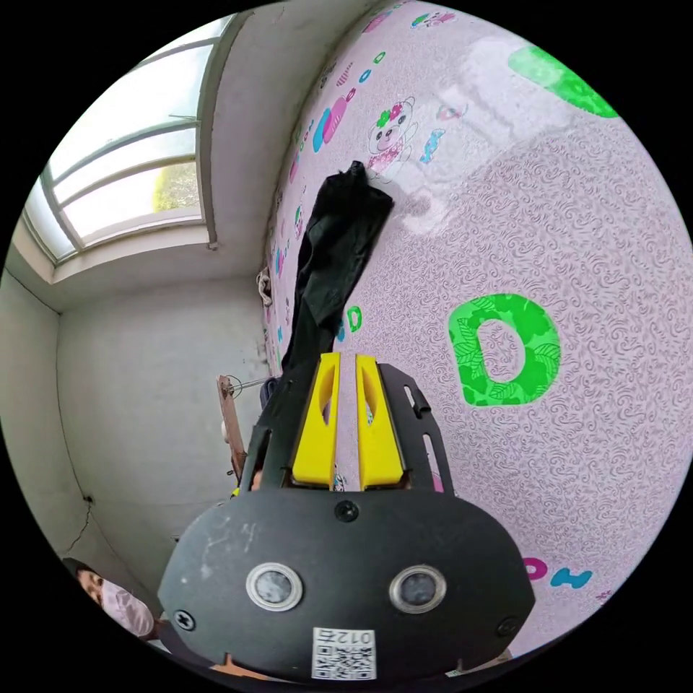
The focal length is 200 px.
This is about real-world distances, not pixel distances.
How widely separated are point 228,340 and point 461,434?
197.0 centimetres

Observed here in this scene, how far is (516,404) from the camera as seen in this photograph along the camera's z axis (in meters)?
0.125

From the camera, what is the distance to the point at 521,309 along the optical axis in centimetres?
11.7

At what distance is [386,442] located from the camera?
69 mm

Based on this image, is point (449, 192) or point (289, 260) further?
point (289, 260)

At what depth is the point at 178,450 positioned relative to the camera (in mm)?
1298

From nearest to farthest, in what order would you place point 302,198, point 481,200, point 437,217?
1. point 481,200
2. point 437,217
3. point 302,198

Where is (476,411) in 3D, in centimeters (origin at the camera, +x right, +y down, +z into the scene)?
(11.7, 5.1, 16.0)

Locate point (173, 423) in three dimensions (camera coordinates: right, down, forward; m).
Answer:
(-1.512, 0.582, 1.320)

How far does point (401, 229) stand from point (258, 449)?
0.855 ft

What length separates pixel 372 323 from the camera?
302 mm

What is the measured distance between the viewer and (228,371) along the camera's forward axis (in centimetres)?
167.0

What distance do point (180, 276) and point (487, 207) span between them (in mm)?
2198

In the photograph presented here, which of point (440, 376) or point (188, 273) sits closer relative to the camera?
point (440, 376)

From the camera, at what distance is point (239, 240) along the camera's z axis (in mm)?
1323

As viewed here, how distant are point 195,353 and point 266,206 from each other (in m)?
1.341

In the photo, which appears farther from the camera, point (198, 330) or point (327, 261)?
point (198, 330)

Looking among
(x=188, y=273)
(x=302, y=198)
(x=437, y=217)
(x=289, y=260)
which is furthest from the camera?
(x=188, y=273)

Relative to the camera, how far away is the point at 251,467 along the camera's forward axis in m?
0.059

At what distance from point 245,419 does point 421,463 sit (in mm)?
1951

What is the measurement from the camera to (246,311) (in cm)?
182.4

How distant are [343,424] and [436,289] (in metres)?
0.341

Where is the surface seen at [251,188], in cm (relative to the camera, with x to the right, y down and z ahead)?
(-59.3, -102.7, 91.7)
